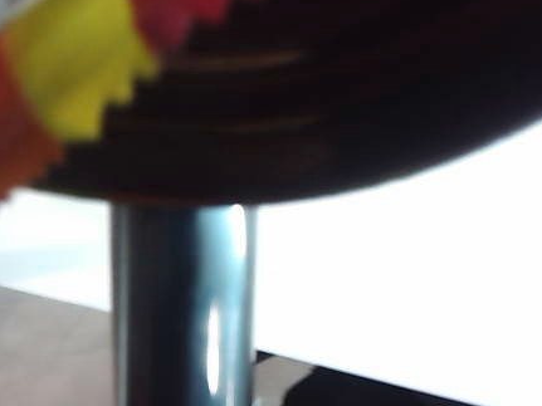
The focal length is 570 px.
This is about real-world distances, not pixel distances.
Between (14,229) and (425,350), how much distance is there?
0.208 m

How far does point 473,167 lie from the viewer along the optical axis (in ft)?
0.674

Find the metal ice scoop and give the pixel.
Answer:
(181, 343)

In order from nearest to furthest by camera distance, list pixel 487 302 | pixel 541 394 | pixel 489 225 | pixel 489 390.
pixel 489 225
pixel 487 302
pixel 489 390
pixel 541 394

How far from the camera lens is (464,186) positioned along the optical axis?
0.210m

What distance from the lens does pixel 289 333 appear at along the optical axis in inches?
8.95

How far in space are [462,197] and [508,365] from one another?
17.0 cm

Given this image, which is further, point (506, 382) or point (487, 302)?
point (506, 382)

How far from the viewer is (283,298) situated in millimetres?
211

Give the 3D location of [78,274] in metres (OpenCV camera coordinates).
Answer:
(-0.056, 0.021, 0.165)

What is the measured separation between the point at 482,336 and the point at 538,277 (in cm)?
4.3

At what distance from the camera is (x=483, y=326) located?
29.3 cm

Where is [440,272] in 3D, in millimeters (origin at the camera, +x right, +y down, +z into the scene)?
(71, 29, 243)

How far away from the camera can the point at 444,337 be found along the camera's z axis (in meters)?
0.284

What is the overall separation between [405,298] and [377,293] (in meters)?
0.018

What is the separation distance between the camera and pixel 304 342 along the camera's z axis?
236mm

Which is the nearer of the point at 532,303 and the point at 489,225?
the point at 489,225

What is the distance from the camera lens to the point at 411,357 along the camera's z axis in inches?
11.13
